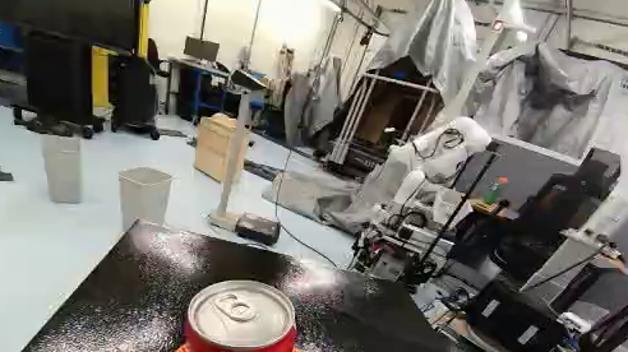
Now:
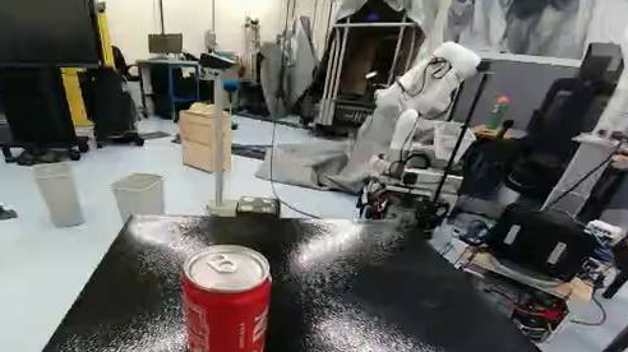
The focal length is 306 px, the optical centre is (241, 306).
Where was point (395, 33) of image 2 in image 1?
[417, 95]
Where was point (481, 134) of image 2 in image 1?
[478, 207]
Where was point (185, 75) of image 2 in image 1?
[214, 84]
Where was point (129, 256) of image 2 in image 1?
[129, 265]
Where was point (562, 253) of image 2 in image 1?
[532, 336]
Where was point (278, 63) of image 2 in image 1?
[304, 94]
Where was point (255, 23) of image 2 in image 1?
[291, 52]
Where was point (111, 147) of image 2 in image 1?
[125, 134]
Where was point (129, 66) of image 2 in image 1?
[161, 61]
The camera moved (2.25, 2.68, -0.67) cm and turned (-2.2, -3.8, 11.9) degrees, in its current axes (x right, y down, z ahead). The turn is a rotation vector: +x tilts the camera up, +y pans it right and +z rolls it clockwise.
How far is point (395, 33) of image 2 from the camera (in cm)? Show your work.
Same point in image 1: (417, 95)
Lens distortion: too large to triangulate
Depth by eye ≈ 355.2 cm
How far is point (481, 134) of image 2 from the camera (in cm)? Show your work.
Same point in image 1: (478, 207)
Lens distortion: small
With the camera's turn undone = (478, 207) rotated by (2.2, 3.8, -11.9) degrees = (487, 135)
Parallax in x = 487 − 481 = 6 px, too small to triangulate
Depth by eye ≈ 213.6 cm
